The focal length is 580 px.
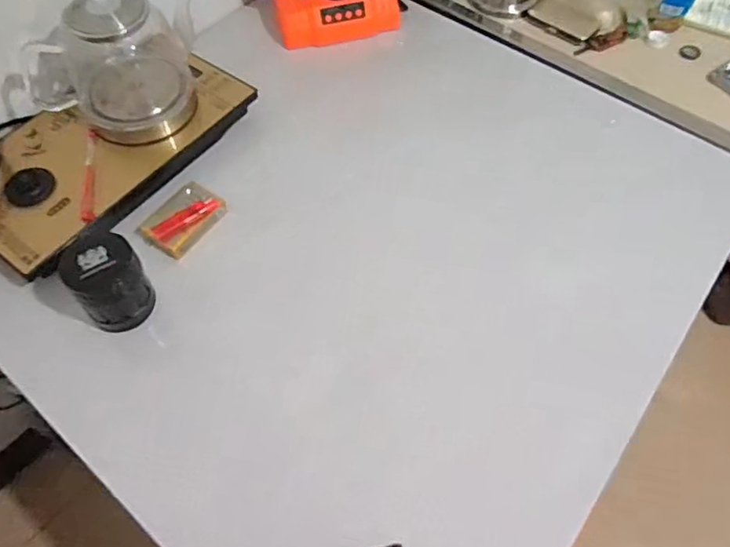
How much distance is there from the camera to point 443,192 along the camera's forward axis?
2.664 feet

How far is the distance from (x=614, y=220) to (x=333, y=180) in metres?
0.37

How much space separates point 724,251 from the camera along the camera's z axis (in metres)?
0.70

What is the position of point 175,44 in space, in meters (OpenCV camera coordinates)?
(-0.238, -0.288, 0.703)

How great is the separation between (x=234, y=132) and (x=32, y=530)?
1.00 metres

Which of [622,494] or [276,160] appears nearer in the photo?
[276,160]

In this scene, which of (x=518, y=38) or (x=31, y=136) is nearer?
(x=31, y=136)

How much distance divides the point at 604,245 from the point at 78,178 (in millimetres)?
653

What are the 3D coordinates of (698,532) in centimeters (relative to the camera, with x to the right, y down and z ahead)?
(76.2, 58.4, 140.9)

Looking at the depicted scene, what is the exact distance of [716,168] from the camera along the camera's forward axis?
0.74 meters

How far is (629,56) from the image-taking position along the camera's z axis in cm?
90.0

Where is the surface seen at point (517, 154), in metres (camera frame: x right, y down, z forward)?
(0.220, -0.175, 0.838)

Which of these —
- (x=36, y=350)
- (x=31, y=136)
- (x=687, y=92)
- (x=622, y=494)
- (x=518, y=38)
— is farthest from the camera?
(x=622, y=494)

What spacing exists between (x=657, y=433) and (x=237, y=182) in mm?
1253

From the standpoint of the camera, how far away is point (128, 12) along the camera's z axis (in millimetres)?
632

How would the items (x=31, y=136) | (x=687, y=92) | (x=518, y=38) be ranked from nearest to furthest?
(x=31, y=136) → (x=687, y=92) → (x=518, y=38)

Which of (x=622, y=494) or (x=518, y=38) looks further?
(x=622, y=494)

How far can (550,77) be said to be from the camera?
0.91 meters

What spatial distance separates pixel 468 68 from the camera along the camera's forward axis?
928 mm

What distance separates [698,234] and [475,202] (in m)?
0.27

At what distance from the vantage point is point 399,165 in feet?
2.74

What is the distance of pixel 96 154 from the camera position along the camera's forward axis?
0.70m

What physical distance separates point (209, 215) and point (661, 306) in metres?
0.54
